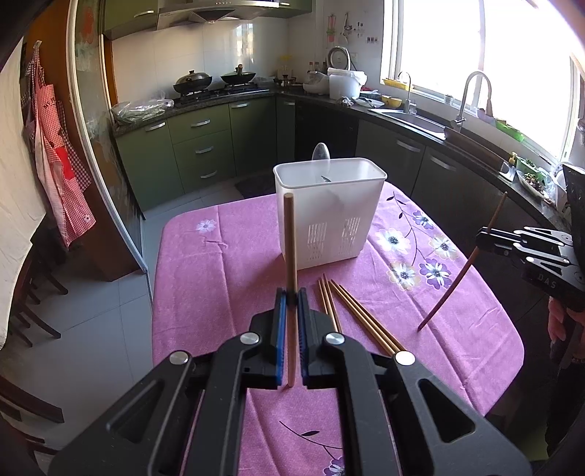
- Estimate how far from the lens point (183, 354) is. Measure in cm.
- 6.2 cm
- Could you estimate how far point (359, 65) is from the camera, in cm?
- 132.8 cm
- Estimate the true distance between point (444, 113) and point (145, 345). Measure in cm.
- 217.4 cm
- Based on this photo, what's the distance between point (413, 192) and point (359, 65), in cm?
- 123.2 cm
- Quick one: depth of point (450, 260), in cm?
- 36.9 cm
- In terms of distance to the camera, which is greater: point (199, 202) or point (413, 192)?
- point (199, 202)
